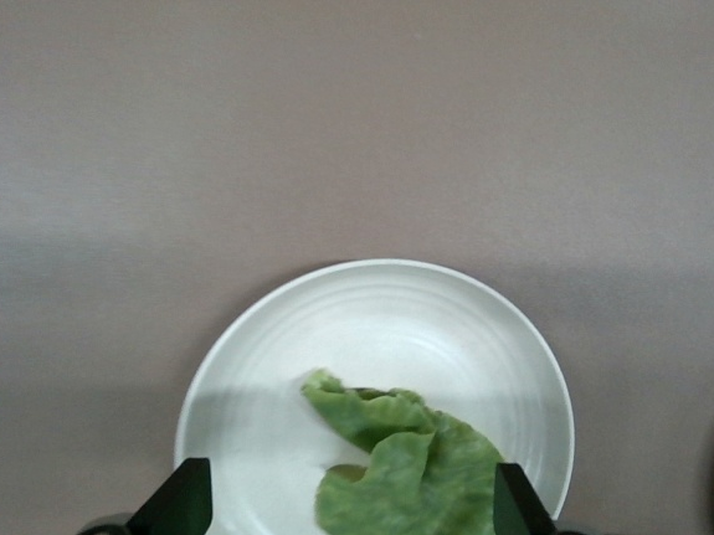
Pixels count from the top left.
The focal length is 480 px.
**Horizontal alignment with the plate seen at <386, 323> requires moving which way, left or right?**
right

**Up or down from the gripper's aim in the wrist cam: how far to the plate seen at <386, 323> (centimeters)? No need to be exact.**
up: 4

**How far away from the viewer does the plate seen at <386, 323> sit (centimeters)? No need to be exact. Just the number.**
25

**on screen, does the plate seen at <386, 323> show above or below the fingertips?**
above

